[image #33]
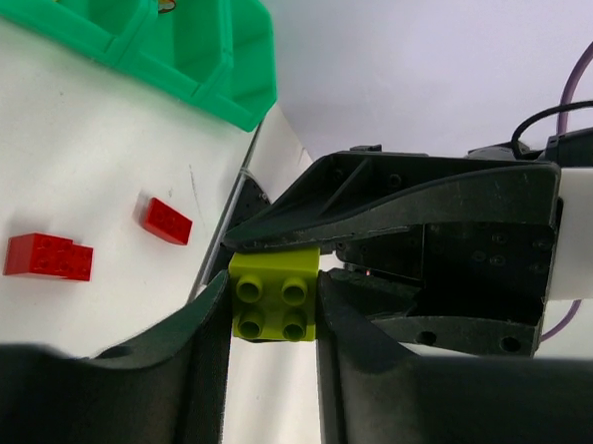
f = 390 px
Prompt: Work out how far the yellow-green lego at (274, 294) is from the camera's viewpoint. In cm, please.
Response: ~13.9cm

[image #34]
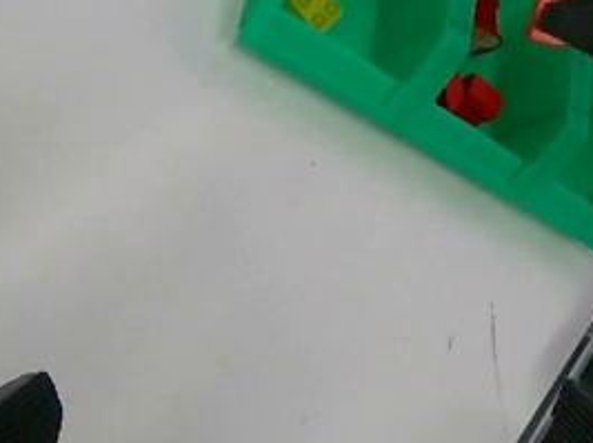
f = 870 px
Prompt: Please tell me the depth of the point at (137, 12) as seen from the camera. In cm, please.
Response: ~50.8cm

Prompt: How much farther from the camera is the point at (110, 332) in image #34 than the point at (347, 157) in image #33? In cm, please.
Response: 26.2cm

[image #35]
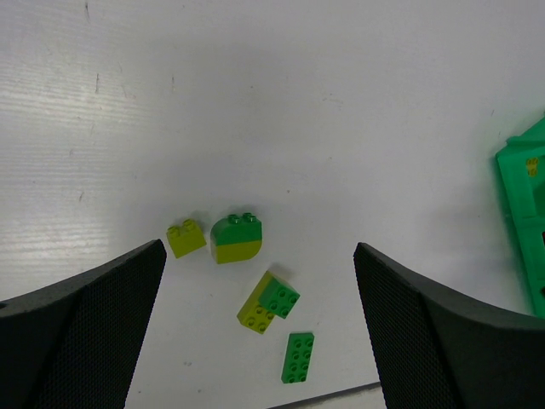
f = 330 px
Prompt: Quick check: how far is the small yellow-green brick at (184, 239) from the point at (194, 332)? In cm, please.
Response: ~12.1cm

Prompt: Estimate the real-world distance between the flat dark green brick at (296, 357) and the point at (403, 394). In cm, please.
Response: ~34.5cm

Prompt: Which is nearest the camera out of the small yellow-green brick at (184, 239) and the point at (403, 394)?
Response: the point at (403, 394)

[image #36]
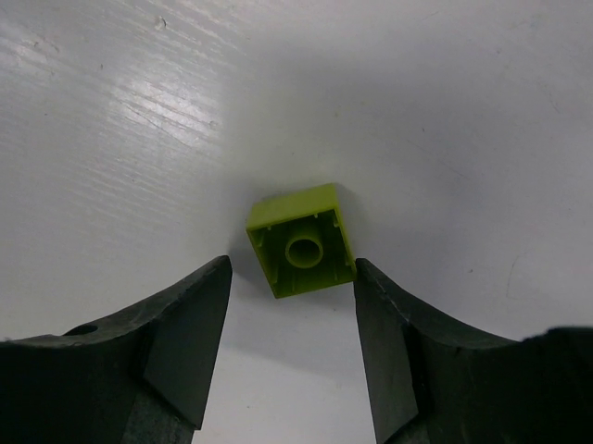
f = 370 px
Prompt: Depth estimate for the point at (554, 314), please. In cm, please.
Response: ~16.4cm

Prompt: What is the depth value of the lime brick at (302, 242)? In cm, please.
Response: ~13.5cm

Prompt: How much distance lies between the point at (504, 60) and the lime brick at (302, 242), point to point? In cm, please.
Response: ~9.0cm

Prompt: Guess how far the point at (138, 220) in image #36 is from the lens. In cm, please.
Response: ~14.2cm

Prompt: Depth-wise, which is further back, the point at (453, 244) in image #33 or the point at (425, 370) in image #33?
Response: the point at (453, 244) in image #33

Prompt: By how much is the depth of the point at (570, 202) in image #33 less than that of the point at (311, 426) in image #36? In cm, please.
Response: 5.5cm

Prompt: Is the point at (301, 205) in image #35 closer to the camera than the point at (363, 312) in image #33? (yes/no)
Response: no

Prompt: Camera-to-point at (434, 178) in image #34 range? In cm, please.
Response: ~62.0cm

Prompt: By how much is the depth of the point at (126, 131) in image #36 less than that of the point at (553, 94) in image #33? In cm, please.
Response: 49.8cm

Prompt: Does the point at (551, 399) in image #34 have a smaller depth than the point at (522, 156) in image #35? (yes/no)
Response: no

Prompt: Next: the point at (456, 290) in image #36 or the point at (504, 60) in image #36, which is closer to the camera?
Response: the point at (504, 60) in image #36

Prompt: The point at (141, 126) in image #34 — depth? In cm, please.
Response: ~48.9cm

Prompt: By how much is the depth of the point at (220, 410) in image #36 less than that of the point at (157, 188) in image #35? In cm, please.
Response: 12.7cm

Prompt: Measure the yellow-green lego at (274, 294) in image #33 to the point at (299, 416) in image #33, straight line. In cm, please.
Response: ~64.1cm

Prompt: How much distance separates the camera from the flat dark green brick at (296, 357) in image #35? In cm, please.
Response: ~41.2cm

